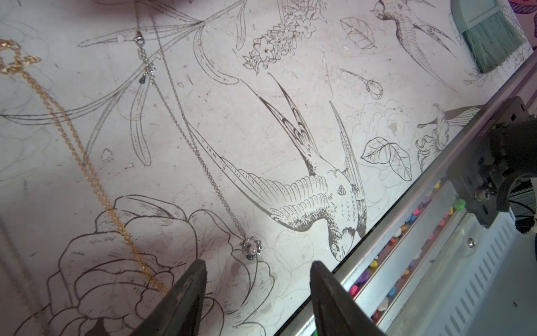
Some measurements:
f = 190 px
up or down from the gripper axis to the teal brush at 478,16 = Up.
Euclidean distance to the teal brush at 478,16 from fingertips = 43.0 cm.
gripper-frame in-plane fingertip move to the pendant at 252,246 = Left: 0.5 cm, then down: 2.3 cm.
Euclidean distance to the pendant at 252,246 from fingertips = 4.1 cm.
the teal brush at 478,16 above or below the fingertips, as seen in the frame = Above.
